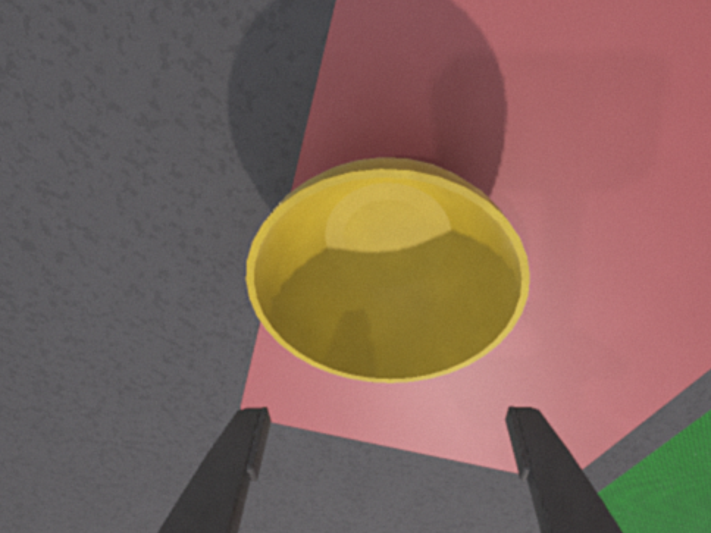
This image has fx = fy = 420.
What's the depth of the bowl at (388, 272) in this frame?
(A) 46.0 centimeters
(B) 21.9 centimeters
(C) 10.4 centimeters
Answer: B
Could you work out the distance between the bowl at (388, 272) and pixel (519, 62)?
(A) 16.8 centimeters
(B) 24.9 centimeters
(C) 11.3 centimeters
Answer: C
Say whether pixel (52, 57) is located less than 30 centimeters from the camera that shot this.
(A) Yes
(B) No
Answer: A
